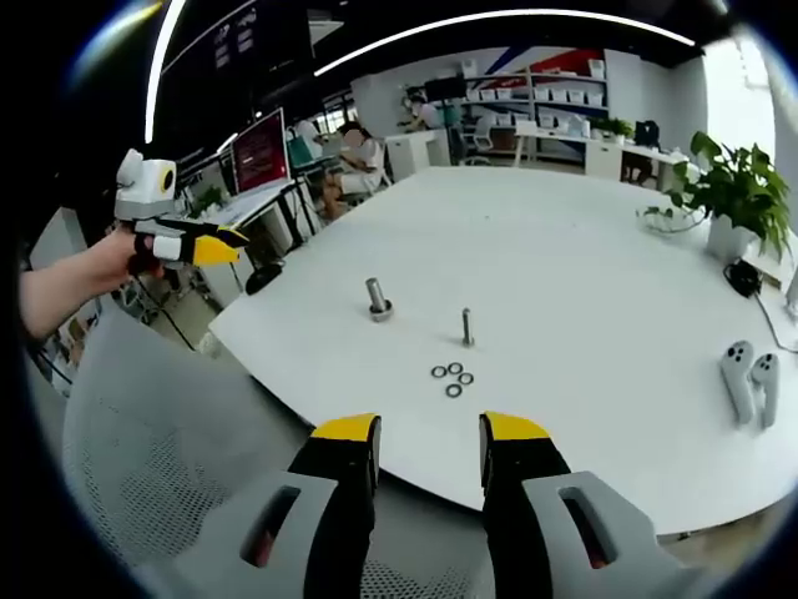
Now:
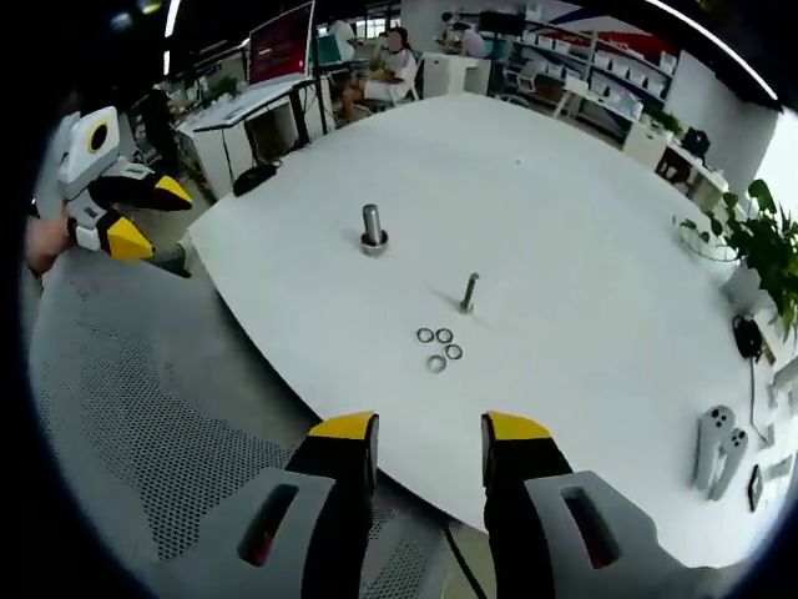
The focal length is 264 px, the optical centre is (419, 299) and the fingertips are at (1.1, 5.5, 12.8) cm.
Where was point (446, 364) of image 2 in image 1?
[462, 390]
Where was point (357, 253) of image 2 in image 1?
[367, 322]
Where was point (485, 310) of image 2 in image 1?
[486, 340]
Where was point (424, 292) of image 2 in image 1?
[430, 339]
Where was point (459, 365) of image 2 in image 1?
[473, 387]
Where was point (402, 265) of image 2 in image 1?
[407, 322]
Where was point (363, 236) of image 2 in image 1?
[371, 307]
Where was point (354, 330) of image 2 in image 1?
[377, 380]
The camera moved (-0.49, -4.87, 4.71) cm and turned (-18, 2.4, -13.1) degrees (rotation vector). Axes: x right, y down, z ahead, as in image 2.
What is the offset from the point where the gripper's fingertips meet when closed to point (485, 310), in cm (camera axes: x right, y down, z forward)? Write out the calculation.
Match in image 1: (486, 340)
Lens distortion: small
Corrected for the turn = (486, 340) rotated by (18, -2.4, 13.1) degrees = (473, 270)
Parallax in y = 270 − 310 = -40 px
Pixels from centre = 270 − 299 = -29 px
Depth = (focal length × move down − pixels from centre × move ahead) ÷ parallax = (264 × (-4.87) − (-29) × 4.71) ÷ (-40) = (-1285.68 − (-136.59)) ÷ (-40) = -1149.09 ÷ (-40) = 28.7 cm
Right of the camera = (x − centre x) × depth ÷ focal length = (485 − 419) × 28.7 ÷ 264 = 7.2 cm
Down from the camera = (y − centre y) × depth ÷ focal length = (310 − 299) × 28.7 ÷ 264 = 1.2 cm
From the fingertips = (right, down, depth) − fingertips = (7.2, 1.2, 28.7) − (1.1, 5.5, 12.8) = (6.1, -4.3, 15.9) cm
Between the fingers? no
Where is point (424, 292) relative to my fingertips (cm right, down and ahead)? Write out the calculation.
Match in image 1: (430, 339)
Lens distortion: small
Corrected for the turn = (430, 339) rotated by (18, -2.4, 13.1) degrees = (419, 256)
Parallax in y = 256 − 292 = -36 px
Pixels from centre = 256 − 299 = -43 px
Depth = (focal length × move down − pixels from centre × move ahead) ÷ parallax = (264 × (-4.87) − (-43) × 4.71) ÷ (-36) = (-1285.68 − (-202.53)) ÷ (-36) = -1083.15 ÷ (-36) = 30.1 cm
Right of the camera = (x − centre x) × depth ÷ focal length = (424 − 419) × 30.1 ÷ 264 = 0.6 cm
Down from the camera = (y − centre y) × depth ÷ focal length = (292 − 299) × 30.1 ÷ 264 = -0.8 cm
From the fingertips = (right, down, depth) − fingertips = (0.6, -0.8, 30.1) − (1.1, 5.5, 12.8) = (-0.5, -6.3, 17.3) cm
Between the fingers? no
